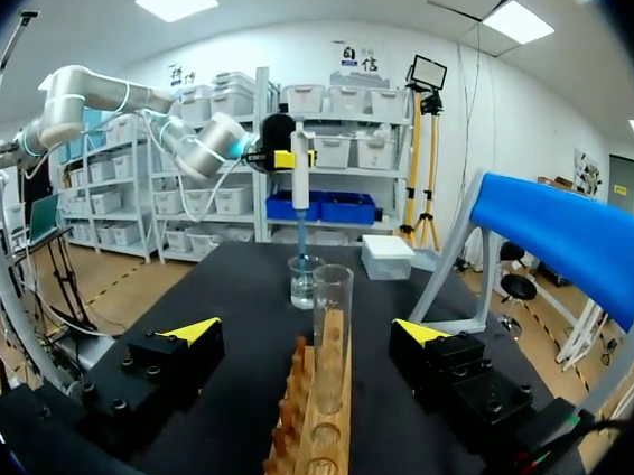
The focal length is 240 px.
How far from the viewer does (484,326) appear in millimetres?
325

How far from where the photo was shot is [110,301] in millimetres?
1378

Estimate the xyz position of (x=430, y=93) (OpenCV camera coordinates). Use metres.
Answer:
(0.934, -1.166, 1.500)

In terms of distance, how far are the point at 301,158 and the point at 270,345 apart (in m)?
0.283

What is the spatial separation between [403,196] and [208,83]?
2.399 metres

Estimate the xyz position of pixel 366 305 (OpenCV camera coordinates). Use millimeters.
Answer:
(96, 129, 432)

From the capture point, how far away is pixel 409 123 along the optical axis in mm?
1524

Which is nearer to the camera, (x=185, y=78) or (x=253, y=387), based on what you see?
(x=253, y=387)

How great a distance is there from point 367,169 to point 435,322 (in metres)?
1.482

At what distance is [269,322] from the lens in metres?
0.378

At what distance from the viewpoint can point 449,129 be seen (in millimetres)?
1984

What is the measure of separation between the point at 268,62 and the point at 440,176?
2.132m

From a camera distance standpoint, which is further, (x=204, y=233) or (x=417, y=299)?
(x=204, y=233)

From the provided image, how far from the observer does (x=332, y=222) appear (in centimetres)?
181.5

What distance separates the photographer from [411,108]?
1477mm

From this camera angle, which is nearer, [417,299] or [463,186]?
[417,299]

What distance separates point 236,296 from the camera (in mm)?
445
